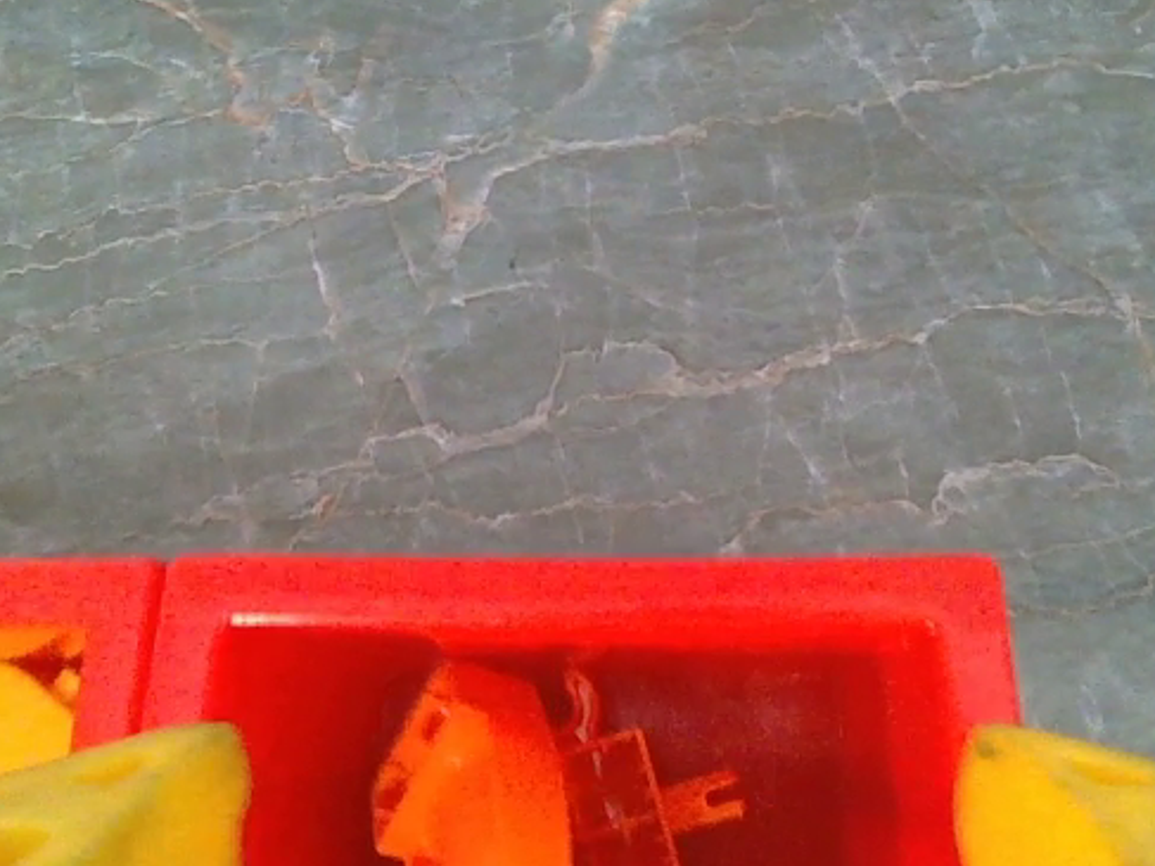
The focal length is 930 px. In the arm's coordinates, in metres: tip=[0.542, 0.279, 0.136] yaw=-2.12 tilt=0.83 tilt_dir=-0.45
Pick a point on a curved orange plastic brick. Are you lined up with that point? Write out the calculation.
Curved orange plastic brick: pixel (468, 798)
Going straight down, the gripper lands at: (653, 775)
Gap right in the image ≈ -0.029 m
Gap up in the image ≈ -0.004 m
Image right, in the arm's axes = (cos(yaw), sin(yaw)) = (cos(-2.12), sin(-2.12)) = (-0.522, -0.853)
Image up, in the arm's axes = (-sin(yaw), cos(yaw)) = (0.853, -0.522)
Move = gap right × image right + gap up × image up = -0.029 × (-0.522, -0.853) + (-0.004) × (0.853, -0.522) = (0.012, 0.027) m
New position = tip + move = (0.542, 0.279) + (0.012, 0.027) = (0.554, 0.306) m
Distance to move = √(0.012² + 0.027²) = 0.030 m
Lined up (within 0.02 m)? 0.030 ≥ 0.02, so no
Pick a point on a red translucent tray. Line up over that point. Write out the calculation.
Red translucent tray: pixel (833, 679)
Going straight down, the gripper lands at: (653, 775)
Gap right in the image ≈ 0.037 m
Gap up in the image ≈ 0.019 m
Image right, in the arm's axes = (cos(yaw), sin(yaw)) = (cos(-2.12), sin(-2.12)) = (-0.522, -0.853)
Image up, in the arm's axes = (-sin(yaw), cos(yaw)) = (0.853, -0.522)
Move = gap right × image right + gap up × image up = 0.037 × (-0.522, -0.853) + 0.019 × (0.853, -0.522) = (-0.003, -0.041) m
New position = tip + move = (0.542, 0.279) + (-0.003, -0.041) = (0.539, 0.238) m
Distance to move = √((-0.003)² + (-0.041)²) = 0.041 m
Lined up already (within 0.02 m)? 0.041 ≥ 0.02, so no
